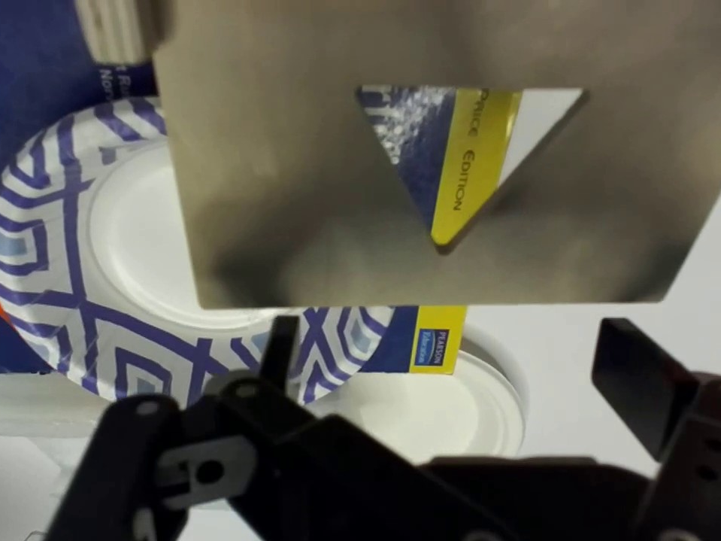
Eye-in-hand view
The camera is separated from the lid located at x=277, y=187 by 12.4 centimetres.
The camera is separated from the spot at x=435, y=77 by 11.1 centimetres.
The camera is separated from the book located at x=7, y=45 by 18.2 centimetres.
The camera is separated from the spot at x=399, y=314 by 27.1 centimetres.
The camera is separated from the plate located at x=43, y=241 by 20.1 centimetres.
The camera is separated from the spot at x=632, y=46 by 11.1 centimetres.
